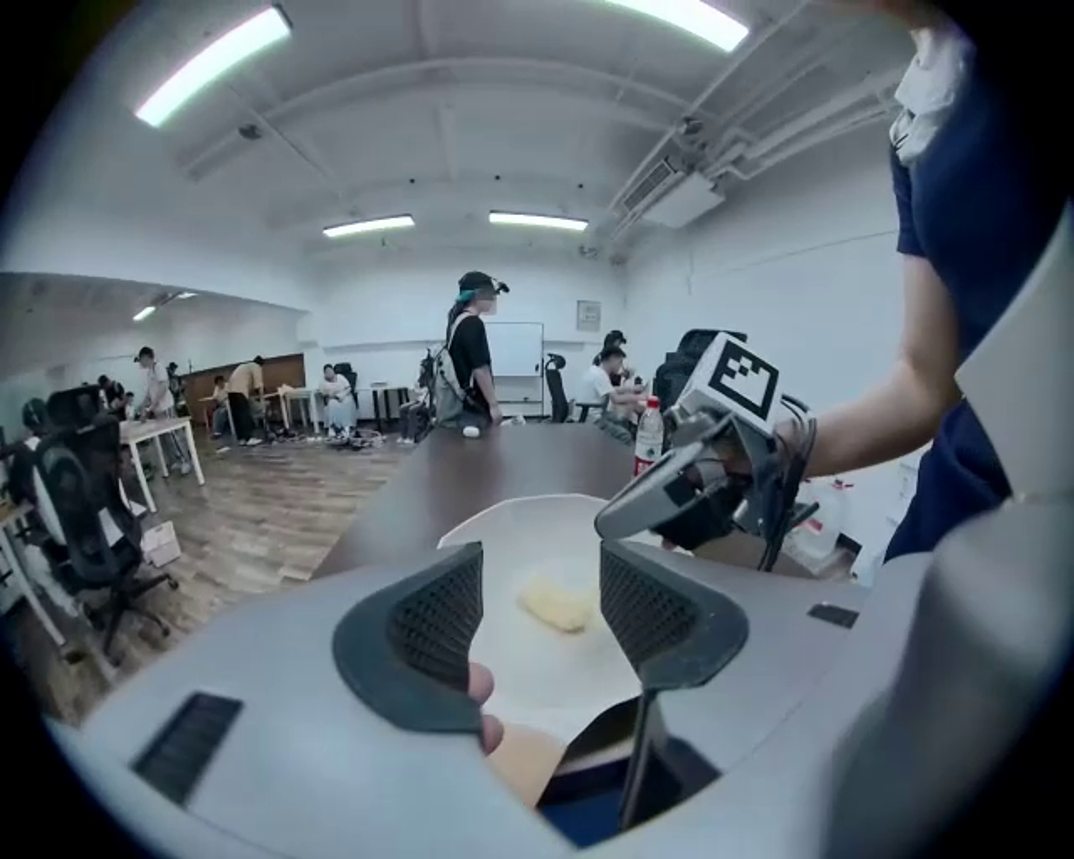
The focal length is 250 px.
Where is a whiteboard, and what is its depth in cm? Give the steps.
Position in the image: (516, 344)
Edge pixels: (514, 322), (514, 376)
Span in pixels = 376 - 322 = 54 px
Real span ≈ 102.7 cm
Depth = focal length × real span / span in pixels = 250 × 102.7 / 54 = 475.5 cm
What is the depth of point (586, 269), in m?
4.62
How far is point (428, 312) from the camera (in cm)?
429.5
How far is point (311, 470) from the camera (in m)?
2.45
